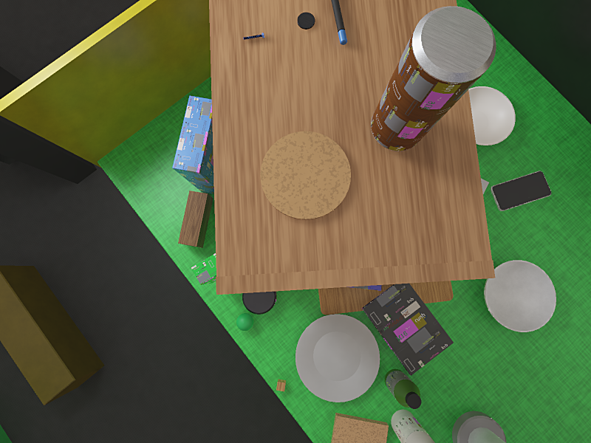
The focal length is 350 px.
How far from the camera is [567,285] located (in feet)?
2.930

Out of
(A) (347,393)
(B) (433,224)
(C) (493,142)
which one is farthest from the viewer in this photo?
(C) (493,142)

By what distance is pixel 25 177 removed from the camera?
1.919 metres

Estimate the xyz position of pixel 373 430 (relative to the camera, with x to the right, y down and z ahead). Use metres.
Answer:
(0.187, 0.500, 0.828)

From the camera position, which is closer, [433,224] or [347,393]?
[433,224]

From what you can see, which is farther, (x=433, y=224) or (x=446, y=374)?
(x=446, y=374)

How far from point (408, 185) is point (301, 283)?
14.2 centimetres

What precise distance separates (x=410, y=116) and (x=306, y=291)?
681mm

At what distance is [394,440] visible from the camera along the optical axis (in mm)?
844

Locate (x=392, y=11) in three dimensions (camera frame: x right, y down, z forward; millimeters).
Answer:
(103, -223, 366)

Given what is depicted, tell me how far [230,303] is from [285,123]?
2.114 feet

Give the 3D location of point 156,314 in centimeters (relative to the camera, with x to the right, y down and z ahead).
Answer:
(-73.0, 49.0, 181.2)

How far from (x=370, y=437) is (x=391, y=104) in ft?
2.714

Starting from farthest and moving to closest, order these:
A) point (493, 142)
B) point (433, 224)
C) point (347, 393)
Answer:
point (493, 142) → point (347, 393) → point (433, 224)

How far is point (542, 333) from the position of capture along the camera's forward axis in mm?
877

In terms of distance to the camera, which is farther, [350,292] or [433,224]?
[350,292]

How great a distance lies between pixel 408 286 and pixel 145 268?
146.1 centimetres

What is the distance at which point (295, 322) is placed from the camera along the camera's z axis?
0.884 meters

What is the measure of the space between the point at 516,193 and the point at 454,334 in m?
0.407

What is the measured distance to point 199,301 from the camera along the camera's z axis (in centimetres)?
182.0

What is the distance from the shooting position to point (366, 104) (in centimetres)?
35.2

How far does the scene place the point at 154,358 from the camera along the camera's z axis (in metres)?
1.782

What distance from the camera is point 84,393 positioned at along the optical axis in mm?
1760
